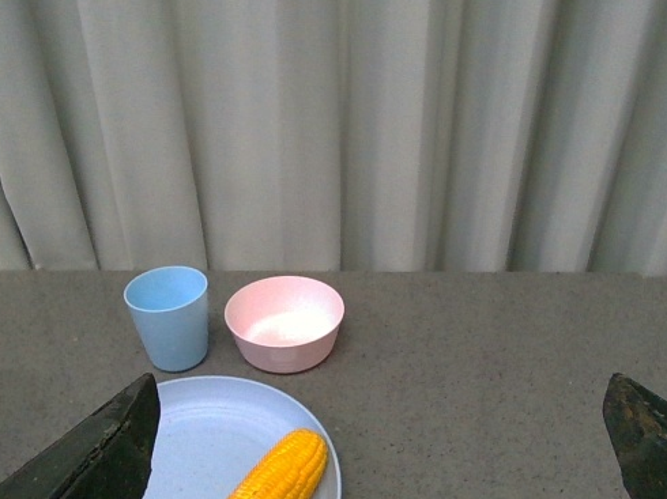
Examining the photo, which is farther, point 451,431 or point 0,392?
point 0,392

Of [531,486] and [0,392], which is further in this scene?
[0,392]

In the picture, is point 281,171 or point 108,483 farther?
point 281,171

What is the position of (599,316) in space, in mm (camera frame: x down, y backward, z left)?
(76, -616, -303)

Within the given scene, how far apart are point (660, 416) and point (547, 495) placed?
0.376 m

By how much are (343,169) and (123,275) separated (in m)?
0.314

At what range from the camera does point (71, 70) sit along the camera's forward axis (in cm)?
59.1

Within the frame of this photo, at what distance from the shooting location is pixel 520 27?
22.35 inches

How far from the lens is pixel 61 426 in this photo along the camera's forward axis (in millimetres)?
470

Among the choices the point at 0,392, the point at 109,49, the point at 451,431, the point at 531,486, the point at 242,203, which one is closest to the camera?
the point at 531,486

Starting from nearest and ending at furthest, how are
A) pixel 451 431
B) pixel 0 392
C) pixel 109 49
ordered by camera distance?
pixel 451 431, pixel 0 392, pixel 109 49

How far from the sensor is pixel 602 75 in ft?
1.935

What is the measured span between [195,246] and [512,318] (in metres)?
0.397

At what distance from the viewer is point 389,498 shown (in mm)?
403

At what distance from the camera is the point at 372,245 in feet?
2.324

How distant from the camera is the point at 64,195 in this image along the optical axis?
2.124ft

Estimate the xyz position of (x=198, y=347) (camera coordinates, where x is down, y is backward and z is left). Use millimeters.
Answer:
(97, -533, 134)

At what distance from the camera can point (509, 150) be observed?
2.068ft

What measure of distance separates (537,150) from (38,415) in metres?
0.611

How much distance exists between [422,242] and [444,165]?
0.102 metres

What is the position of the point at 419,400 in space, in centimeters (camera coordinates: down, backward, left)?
(14.0, -49.7, -8.0)

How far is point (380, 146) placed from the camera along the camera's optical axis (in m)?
0.638

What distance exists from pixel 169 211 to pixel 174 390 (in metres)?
0.259
